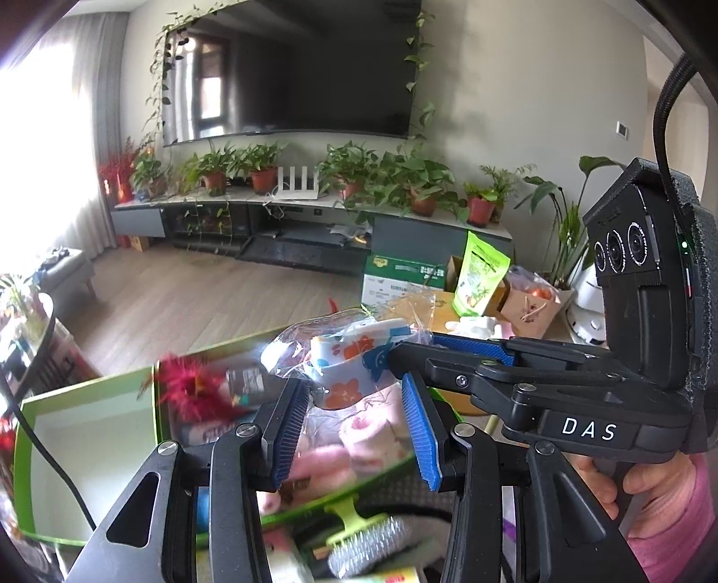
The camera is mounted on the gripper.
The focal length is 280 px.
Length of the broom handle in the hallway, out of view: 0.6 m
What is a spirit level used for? A spirit level is used to check whether a surface is horizontal or vertical.
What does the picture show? Black grippers with blue pads hold a plastic-wrapped, flower-patterned item over a green-edged box of assorted things in a living room with a large TV and potted plants.
Is distance camera to the point at (498, 157) smaller than 70 inches? Yes
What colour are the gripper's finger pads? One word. Blue
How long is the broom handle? The broom handle is 0.6 m long.
Given the point at (469, 137) and the point at (346, 372), return the one closer to the camera. The point at (346, 372)
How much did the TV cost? Can't tell from the photo.
What's the length of the vector from the point at (498, 157) to the point at (346, 372)? Roughly is fine. 60 inches
